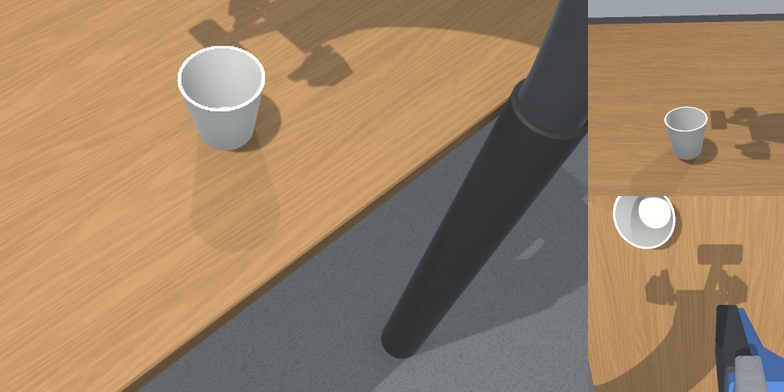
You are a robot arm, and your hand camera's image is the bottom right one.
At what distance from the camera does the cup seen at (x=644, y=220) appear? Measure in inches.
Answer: Somewhere near 15.8 in.
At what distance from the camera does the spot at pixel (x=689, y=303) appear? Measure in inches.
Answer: Somewhere near 18.2 in.
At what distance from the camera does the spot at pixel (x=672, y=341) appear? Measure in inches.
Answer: Somewhere near 19.7 in.
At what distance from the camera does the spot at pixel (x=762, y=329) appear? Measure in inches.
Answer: Somewhere near 18.7 in.
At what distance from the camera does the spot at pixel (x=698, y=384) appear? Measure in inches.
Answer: Somewhere near 21.4 in.
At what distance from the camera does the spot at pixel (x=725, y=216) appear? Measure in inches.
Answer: Somewhere near 15.5 in.
